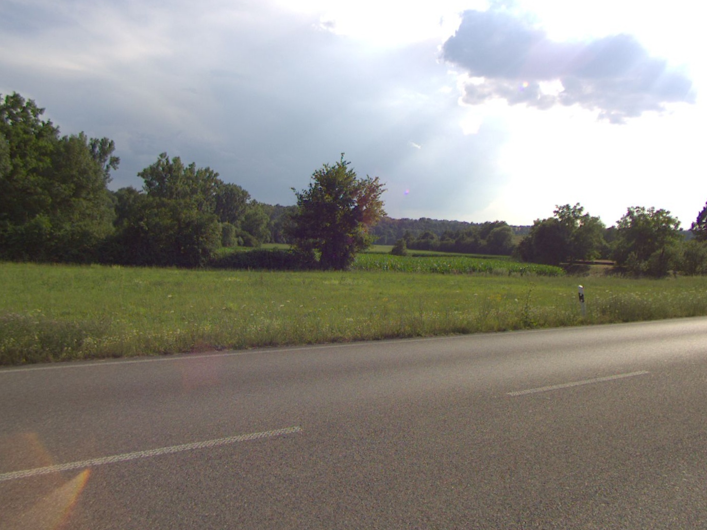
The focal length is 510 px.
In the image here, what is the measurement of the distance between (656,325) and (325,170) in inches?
1326

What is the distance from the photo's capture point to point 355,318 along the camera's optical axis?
37.6ft

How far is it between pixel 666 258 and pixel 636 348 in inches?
2410

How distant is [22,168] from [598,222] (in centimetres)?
7644

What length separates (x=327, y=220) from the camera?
4684 centimetres

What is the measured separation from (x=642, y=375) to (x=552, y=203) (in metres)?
79.2

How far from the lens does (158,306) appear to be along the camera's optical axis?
38.7ft

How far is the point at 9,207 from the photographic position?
116ft

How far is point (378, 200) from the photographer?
134ft

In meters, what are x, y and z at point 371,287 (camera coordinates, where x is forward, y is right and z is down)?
(20.00, 0.65, 0.83)

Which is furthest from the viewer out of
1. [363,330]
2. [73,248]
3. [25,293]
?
[73,248]

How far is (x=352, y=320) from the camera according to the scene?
1151 centimetres

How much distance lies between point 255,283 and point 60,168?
95.0ft

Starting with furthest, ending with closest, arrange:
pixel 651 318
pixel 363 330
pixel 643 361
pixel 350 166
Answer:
1. pixel 350 166
2. pixel 651 318
3. pixel 363 330
4. pixel 643 361

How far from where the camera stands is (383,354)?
26.8 feet

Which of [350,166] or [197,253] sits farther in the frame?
[350,166]

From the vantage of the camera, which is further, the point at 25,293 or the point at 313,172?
the point at 313,172

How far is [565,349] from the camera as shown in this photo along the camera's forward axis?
9405 mm

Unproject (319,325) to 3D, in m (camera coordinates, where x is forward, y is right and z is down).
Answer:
(10.36, -0.71, 1.19)

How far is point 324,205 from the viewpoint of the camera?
41.9m

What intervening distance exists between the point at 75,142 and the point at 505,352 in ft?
131

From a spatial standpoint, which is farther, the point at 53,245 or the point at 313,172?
the point at 313,172

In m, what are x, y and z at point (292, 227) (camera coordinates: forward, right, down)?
(42.16, -5.15, -2.96)
